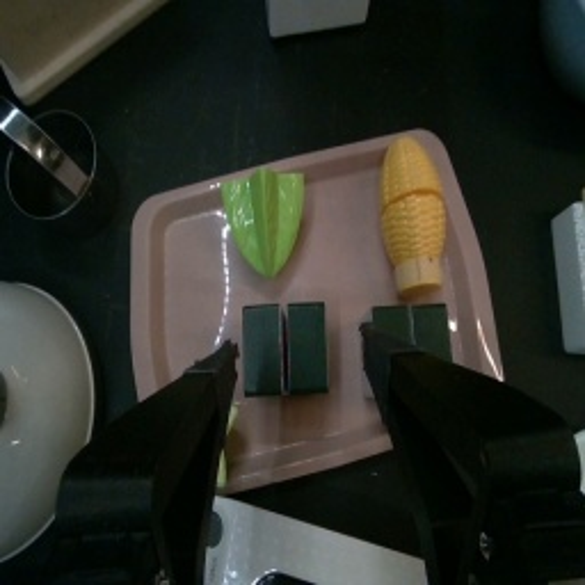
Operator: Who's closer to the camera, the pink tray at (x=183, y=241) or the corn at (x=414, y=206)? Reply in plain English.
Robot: Of the pink tray at (x=183, y=241) and the corn at (x=414, y=206), nearest the camera position is the corn.
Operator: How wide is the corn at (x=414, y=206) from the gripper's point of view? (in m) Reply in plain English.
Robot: Edge to edge, the corn at (x=414, y=206) spans 0.034 m.
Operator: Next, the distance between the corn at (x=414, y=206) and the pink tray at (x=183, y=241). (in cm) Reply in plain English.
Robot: Going straight from the corn at (x=414, y=206) to the pink tray at (x=183, y=241) covers 14.5 cm.
